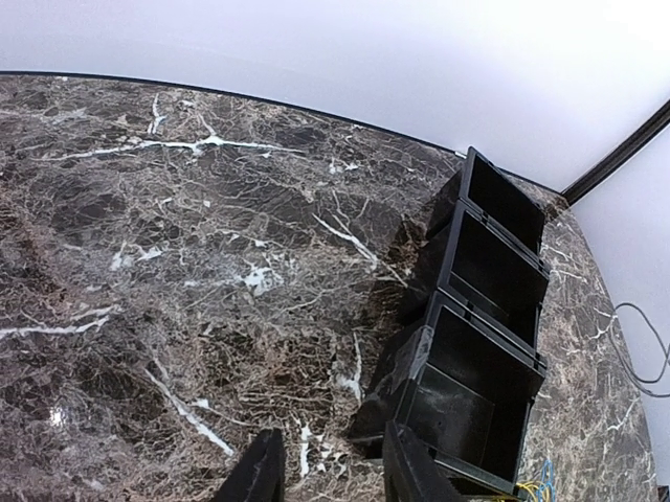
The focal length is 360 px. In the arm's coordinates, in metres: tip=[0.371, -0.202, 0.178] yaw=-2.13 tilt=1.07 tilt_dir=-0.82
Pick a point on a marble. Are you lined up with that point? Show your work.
Marble: pixel (335, 474)
Where the gripper would land, going straight down: (234, 453)
Offset right in the image ≈ 0.078 m
Offset up in the image ≈ -0.013 m
Image right, in the arm's axes = (cos(yaw), sin(yaw)) = (cos(-2.13), sin(-2.13)) = (-0.531, -0.848)
Image up, in the arm's axes = (-sin(yaw), cos(yaw)) = (0.848, -0.531)
Move = offset right × image right + offset up × image up = 0.078 × (-0.531, -0.848) + (-0.013) × (0.848, -0.531) = (-0.052, -0.059) m
Goal = tip + move = (0.371, -0.202) + (-0.052, -0.059) = (0.319, -0.261) m
Distance to move = √((-0.052)² + (-0.059)²) = 0.079 m
Lined up (within 0.02 m)? 0.079 ≥ 0.02, so no
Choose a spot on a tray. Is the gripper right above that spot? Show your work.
Tray: pixel (393, 378)
Where the gripper would land, going straight down: (234, 453)
Offset right in the image ≈ 0.096 m
Offset up in the image ≈ 0.053 m
Image right, in the arm's axes = (cos(yaw), sin(yaw)) = (cos(-2.13), sin(-2.13)) = (-0.531, -0.848)
Image up, in the arm's axes = (-sin(yaw), cos(yaw)) = (0.848, -0.531)
Move = offset right × image right + offset up × image up = 0.096 × (-0.531, -0.848) + 0.053 × (0.848, -0.531) = (-0.006, -0.110) m
Goal = tip + move = (0.371, -0.202) + (-0.006, -0.110) = (0.365, -0.312) m
Distance to move = √((-0.006)² + (-0.110)²) = 0.110 m
Lined up (within 0.02 m)? 0.110 ≥ 0.02, so no
